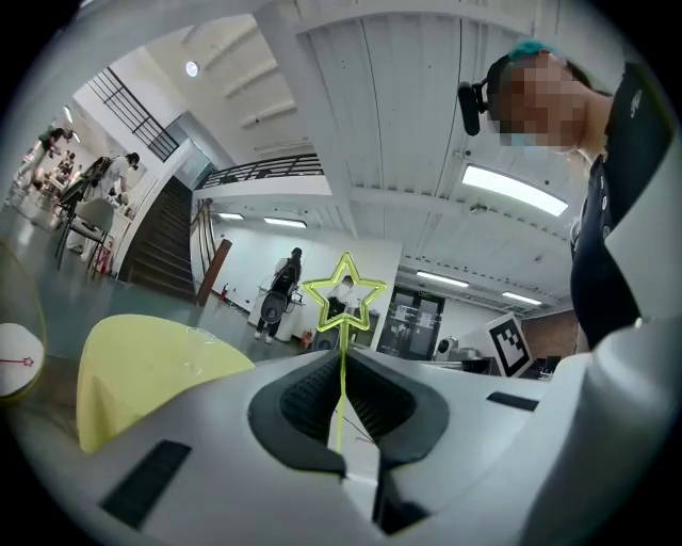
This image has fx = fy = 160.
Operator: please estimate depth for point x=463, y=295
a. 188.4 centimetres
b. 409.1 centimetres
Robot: b.
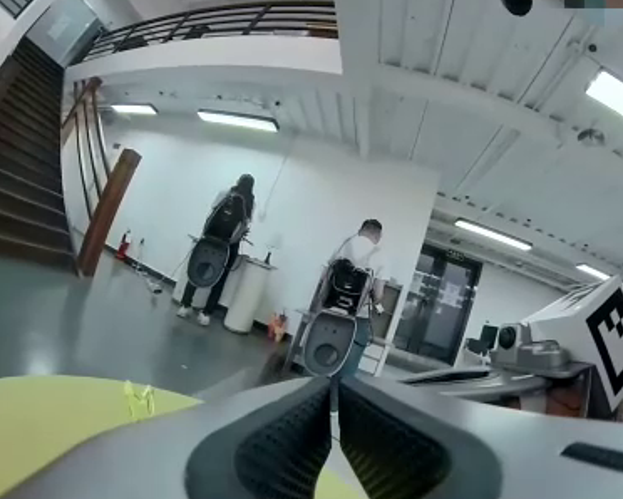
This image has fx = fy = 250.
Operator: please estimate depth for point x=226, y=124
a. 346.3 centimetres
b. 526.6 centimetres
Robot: a.
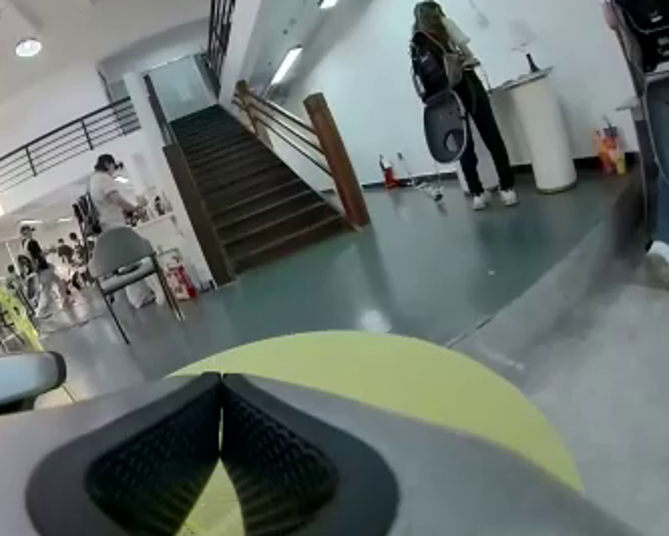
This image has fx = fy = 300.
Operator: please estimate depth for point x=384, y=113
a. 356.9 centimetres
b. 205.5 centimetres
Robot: a.
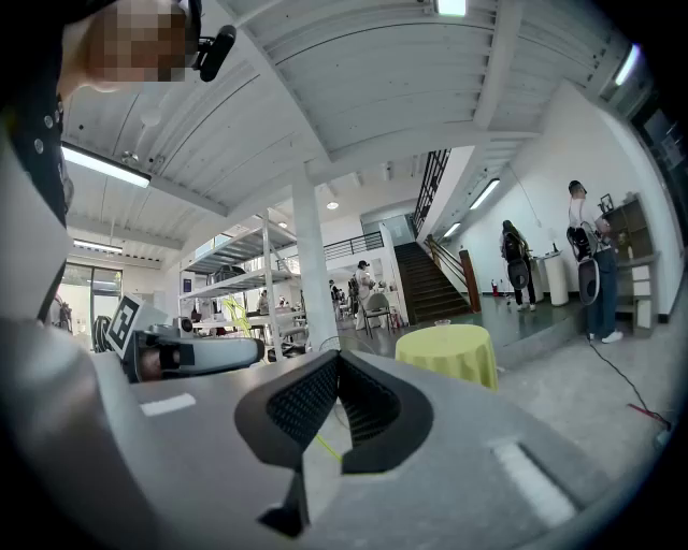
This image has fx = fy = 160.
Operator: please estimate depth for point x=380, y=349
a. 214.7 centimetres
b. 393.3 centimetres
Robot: a.
